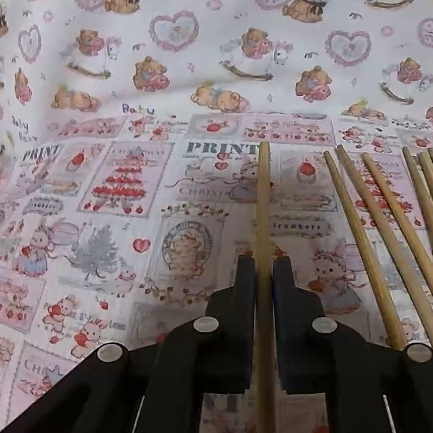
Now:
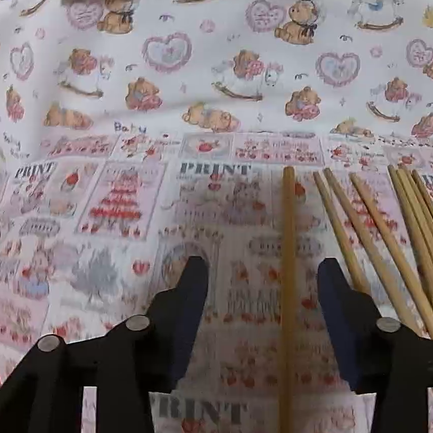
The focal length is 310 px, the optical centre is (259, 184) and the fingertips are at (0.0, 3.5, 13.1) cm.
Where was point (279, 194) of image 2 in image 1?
[288, 173]
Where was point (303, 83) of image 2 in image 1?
[313, 62]
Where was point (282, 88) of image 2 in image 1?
[291, 68]
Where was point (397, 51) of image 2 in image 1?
[409, 30]
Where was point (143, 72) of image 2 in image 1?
[150, 52]
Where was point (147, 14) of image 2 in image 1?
out of view
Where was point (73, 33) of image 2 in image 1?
[81, 14]
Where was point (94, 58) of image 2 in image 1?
[101, 39]
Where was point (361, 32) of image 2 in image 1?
[371, 10]
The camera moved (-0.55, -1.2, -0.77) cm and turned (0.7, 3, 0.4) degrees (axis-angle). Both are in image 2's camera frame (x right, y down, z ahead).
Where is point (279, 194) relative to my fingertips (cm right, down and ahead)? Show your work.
Match in image 1: (288, 173)
Lens distortion: small
With the camera's turn undone = (288, 173) rotated by (-0.7, -3, -0.4) degrees = (272, 177)
Parallax in y = 177 − 194 = -17 px
Pixels from centre = 177 − 184 = -7 px
Depth = (focal length × move down − pixels from centre × move ahead) / parallax = (310 × (-1.2) − (-7) × (-0.77)) / (-17) = (-372 − 5.39) / (-17) = -377.39 / (-17) = 22.2 cm
Right of the camera = (x − centre x) × depth / focal length = (279 − 259) × 22.2 / 310 = 1.4 cm
Down from the camera = (y − centre y) × depth / focal length = (194 − 184) × 22.2 / 310 = 0.7 cm
From the fingertips = (right, down, depth) − fingertips = (1.4, 0.7, 22.2) − (0.0, 3.5, 13.1) = (1.4, -2.8, 9.1) cm
Between the fingers? no
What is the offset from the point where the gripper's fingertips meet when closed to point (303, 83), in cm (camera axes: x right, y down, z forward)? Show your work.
Match in image 1: (313, 62)
Lens distortion: too large to triangulate
Depth by eye ≈ 24.0 cm
Right of the camera ≈ 3.5 cm
Down from the camera ≈ -8.2 cm
From the fingertips = (right, down, depth) − fingertips = (3.5, -8.2, 24.0) − (0.0, 3.5, 13.1) = (3.5, -11.7, 10.9) cm
Between the fingers? no
